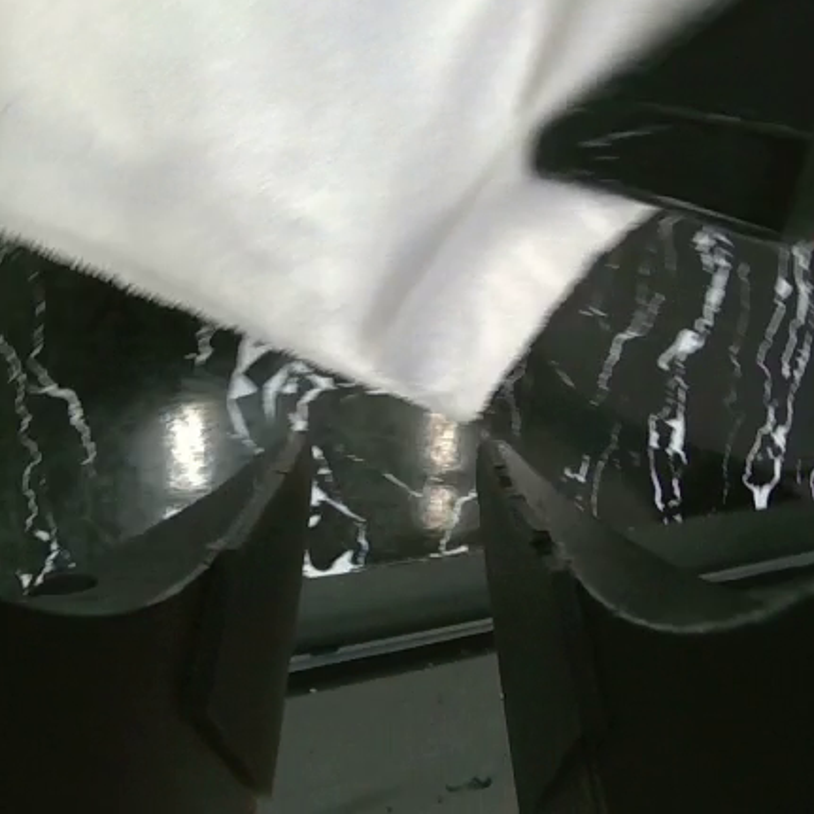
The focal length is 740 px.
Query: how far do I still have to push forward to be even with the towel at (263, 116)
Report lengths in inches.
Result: 3.8
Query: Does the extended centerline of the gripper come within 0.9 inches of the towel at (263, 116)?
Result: No.
